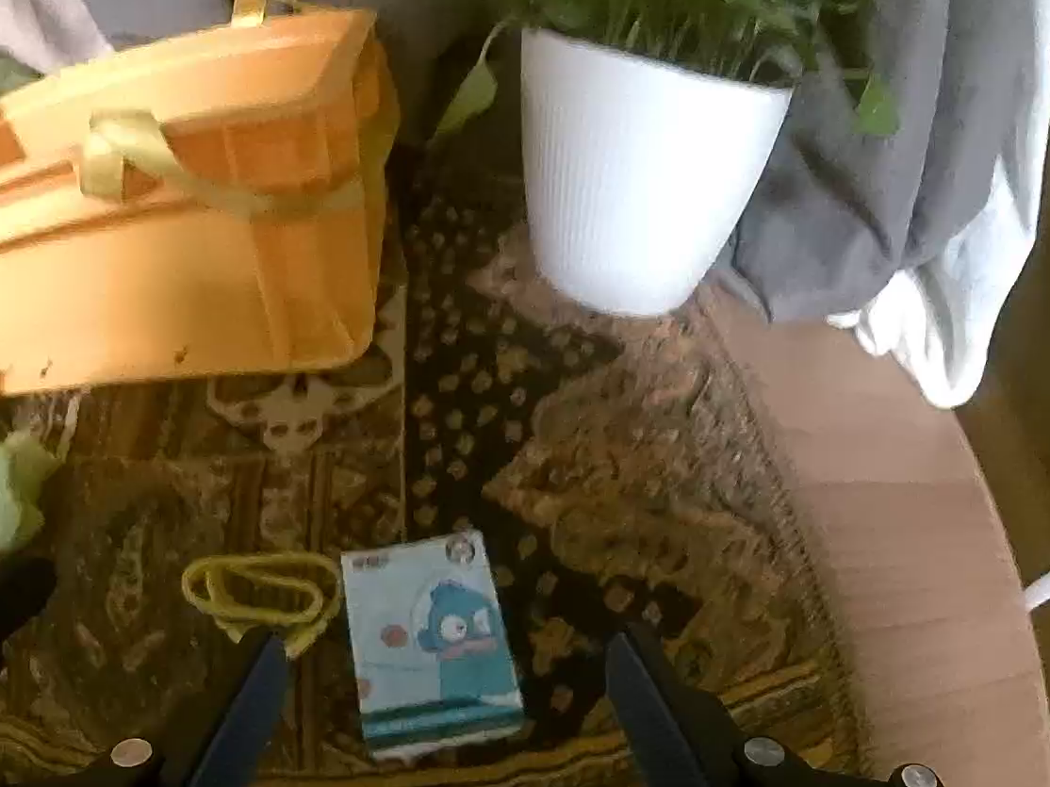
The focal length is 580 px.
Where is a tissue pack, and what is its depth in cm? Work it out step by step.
Pixel: (434, 643)
Endpoints: (353, 661), (505, 630)
Size in the image = √((505 − 353)² + (661 − 630)²) = 155 px
Real size ≈ 5.2 cm
Distance from the camera = focal length × real size / size in the image = 580 × 5.2 / 155 = 19.5 cm
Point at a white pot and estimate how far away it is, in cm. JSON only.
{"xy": [646, 181], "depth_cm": 23.4}
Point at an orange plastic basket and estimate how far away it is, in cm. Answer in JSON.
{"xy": [137, 237], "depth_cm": 21.5}
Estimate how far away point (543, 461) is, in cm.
26.2
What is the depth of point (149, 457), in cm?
26.2
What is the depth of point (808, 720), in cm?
19.4
